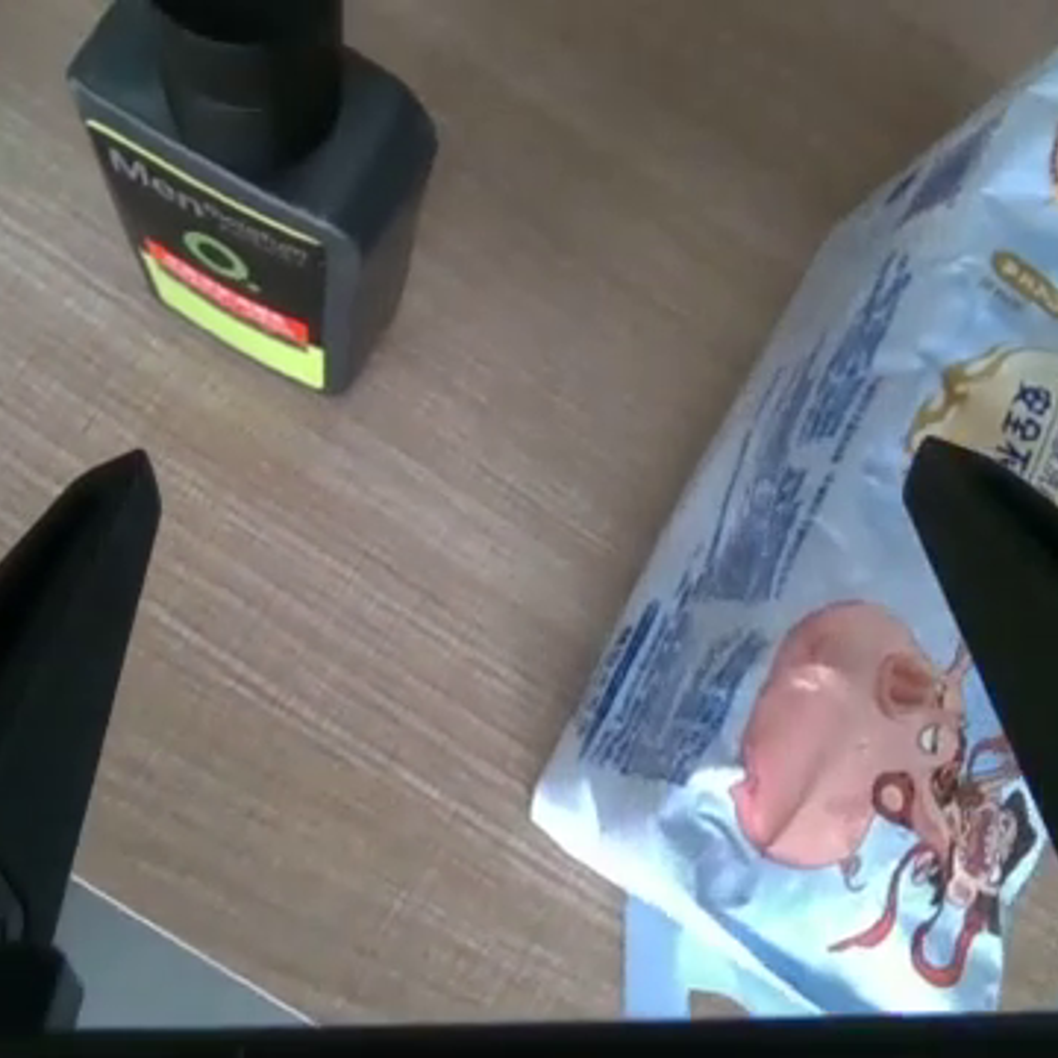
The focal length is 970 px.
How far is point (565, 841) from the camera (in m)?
0.243
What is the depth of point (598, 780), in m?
0.211
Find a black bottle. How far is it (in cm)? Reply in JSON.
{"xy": [263, 136], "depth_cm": 17.2}
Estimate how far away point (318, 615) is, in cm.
26.3
